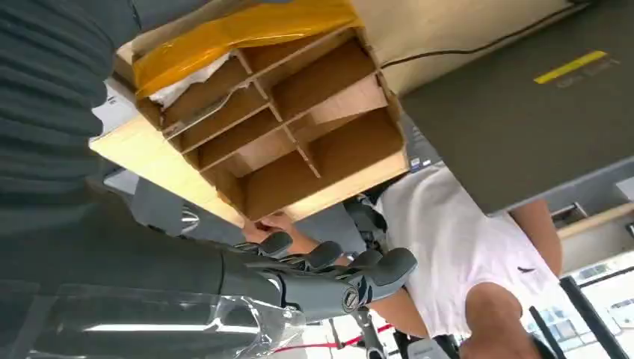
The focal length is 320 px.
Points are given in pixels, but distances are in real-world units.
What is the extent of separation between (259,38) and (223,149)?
113mm

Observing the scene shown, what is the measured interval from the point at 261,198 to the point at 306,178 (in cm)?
5.9

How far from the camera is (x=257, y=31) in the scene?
269 millimetres

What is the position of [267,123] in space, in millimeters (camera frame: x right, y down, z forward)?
(-49, -56, 315)

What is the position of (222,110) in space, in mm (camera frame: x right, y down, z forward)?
(-91, -69, 309)

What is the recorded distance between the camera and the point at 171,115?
30.1 cm

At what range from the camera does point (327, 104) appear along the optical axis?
33.4 centimetres

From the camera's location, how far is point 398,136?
1.174 ft

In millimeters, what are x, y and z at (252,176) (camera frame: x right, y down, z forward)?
(-80, -6, 397)

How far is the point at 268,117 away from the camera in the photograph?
1.046ft

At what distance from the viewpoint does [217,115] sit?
310mm

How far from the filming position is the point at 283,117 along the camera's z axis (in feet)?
1.018

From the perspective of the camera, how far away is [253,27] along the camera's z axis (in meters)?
0.271

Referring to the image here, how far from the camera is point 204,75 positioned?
0.959 ft
